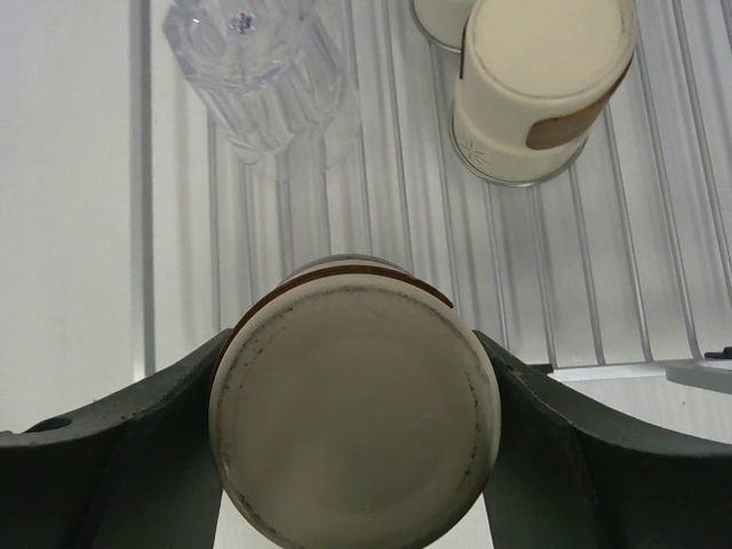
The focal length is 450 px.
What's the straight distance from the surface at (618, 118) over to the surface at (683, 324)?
13.6cm

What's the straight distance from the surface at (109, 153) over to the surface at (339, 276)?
32.9cm

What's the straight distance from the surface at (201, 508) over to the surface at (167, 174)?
28.4cm

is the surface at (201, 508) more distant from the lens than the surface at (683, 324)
Nope

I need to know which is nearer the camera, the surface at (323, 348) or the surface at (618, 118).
The surface at (323, 348)

